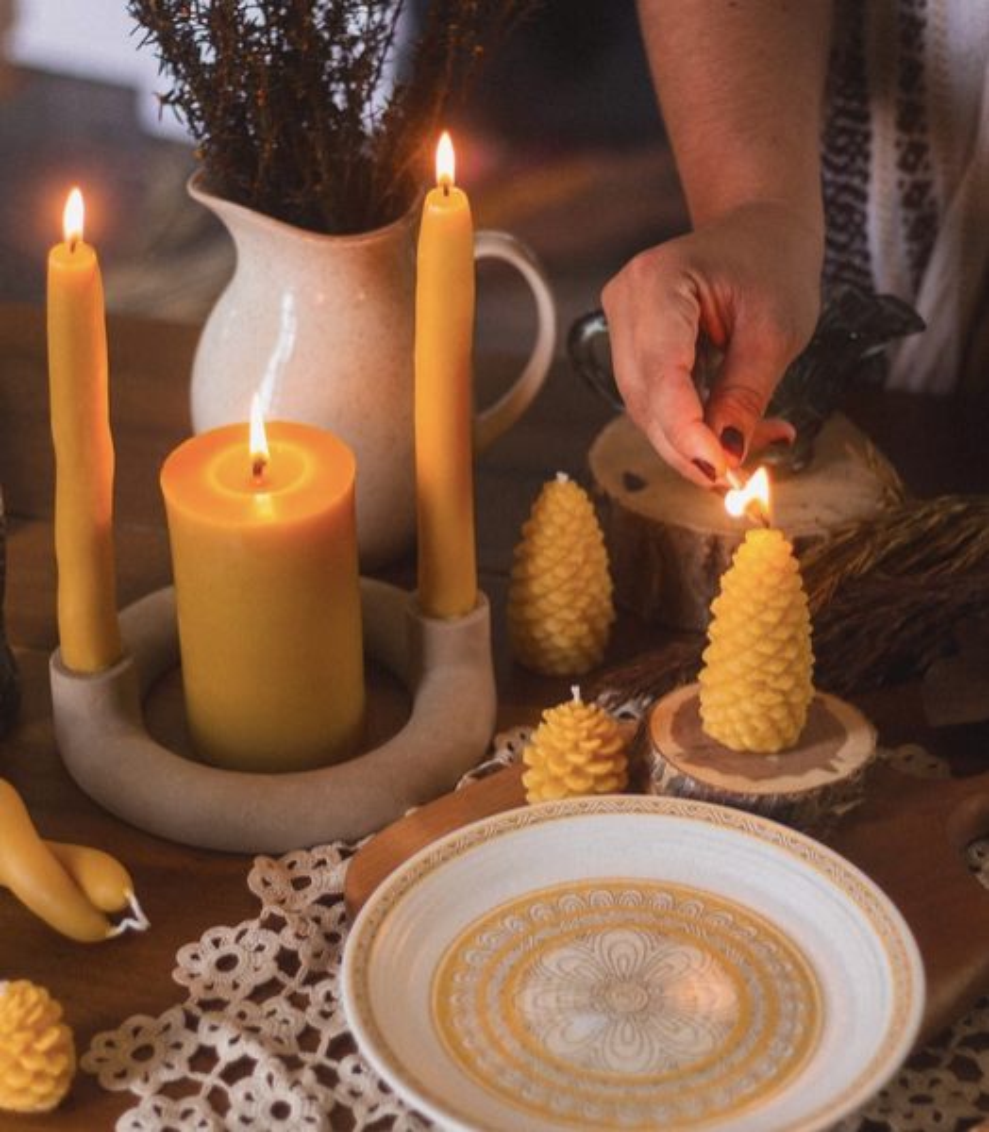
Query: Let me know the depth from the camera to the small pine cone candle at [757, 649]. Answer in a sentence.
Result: The estimated depth of the small pine cone candle at [757, 649] from the camera is 854 mm.
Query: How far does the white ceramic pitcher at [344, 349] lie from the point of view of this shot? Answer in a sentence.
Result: The range from the camera to the white ceramic pitcher at [344, 349] is 1006 mm.
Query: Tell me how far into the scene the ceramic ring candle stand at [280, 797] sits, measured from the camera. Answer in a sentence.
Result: The ceramic ring candle stand at [280, 797] sits 886 mm from the camera.
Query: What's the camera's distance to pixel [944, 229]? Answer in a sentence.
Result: In camera coordinates, pixel [944, 229] has a depth of 1270 mm.
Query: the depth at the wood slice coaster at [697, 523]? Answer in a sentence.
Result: Along the camera's viewing axis, the wood slice coaster at [697, 523] is 1032 mm out.
